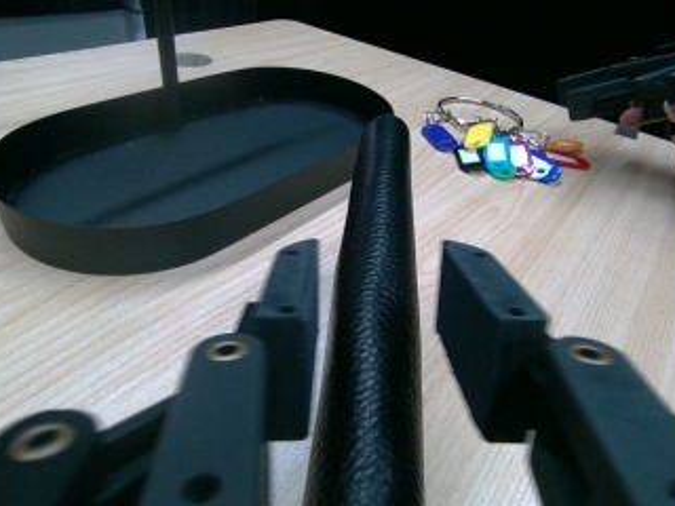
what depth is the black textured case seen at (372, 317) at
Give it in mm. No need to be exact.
The photo places the black textured case seen at (372, 317) at a depth of 95 mm.
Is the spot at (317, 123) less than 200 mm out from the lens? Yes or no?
no
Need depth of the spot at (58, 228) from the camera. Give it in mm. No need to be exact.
From the viewpoint of this photo, the spot at (58, 228) is 216 mm away.
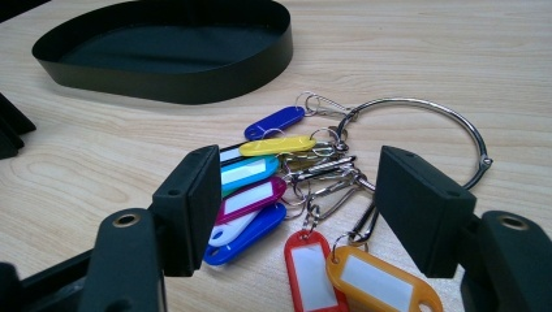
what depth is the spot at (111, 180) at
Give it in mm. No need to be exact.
The photo places the spot at (111, 180) at a depth of 188 mm.
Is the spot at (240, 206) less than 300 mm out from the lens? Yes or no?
yes
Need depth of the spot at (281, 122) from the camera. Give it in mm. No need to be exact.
From the viewpoint of this photo, the spot at (281, 122) is 197 mm away.
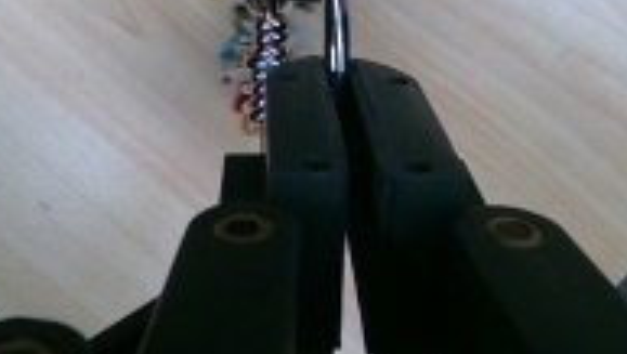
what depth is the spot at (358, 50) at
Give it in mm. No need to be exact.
The photo places the spot at (358, 50) at a depth of 286 mm.
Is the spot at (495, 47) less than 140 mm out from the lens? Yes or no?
no
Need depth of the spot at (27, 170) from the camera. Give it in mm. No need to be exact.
From the viewpoint of this photo, the spot at (27, 170) is 282 mm away.
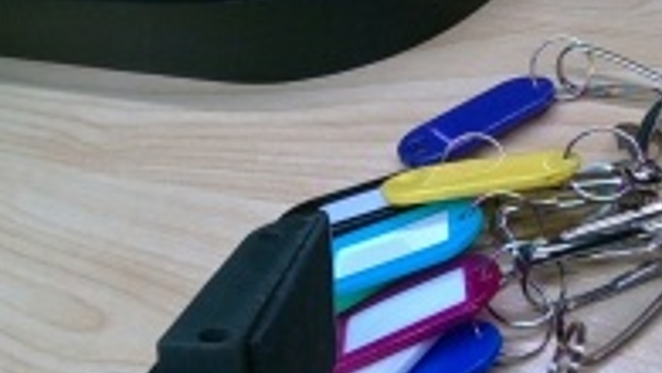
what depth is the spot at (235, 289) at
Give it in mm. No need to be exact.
The photo places the spot at (235, 289) at a depth of 82 mm.
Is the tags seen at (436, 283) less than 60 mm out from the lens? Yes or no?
no
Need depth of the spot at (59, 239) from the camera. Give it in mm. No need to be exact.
From the viewpoint of this photo, the spot at (59, 239) is 223 mm away.
